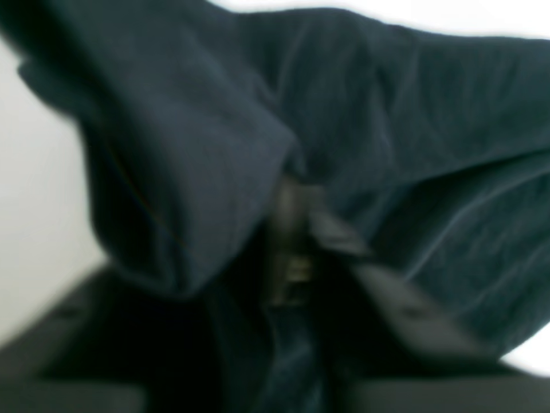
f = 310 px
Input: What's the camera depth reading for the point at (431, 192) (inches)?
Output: 5.7 inches
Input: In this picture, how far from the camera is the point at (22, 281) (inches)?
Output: 3.5 inches
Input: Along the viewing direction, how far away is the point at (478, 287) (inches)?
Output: 6.2 inches
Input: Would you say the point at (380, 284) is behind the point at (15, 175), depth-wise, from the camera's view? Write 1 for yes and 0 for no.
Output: 0
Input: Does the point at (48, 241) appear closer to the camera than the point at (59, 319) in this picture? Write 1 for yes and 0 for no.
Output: 0
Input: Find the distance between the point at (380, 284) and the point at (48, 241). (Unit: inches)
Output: 3.8 inches
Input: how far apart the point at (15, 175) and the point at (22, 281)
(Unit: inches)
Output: 1.3 inches
